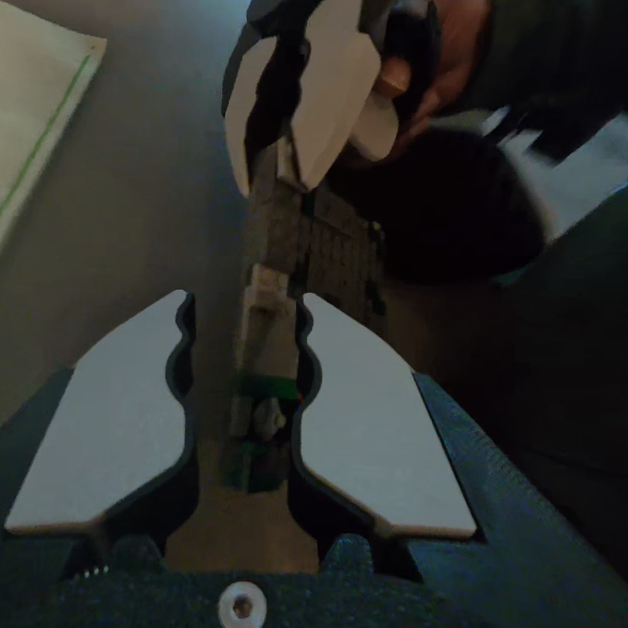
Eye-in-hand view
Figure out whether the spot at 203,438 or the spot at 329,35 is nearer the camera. The spot at 329,35
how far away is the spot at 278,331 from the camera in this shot 0.152 metres
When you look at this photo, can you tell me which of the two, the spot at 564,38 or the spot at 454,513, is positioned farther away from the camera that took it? The spot at 564,38
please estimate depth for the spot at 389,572 0.067 metres
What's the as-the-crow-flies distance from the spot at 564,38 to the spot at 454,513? 0.319 metres
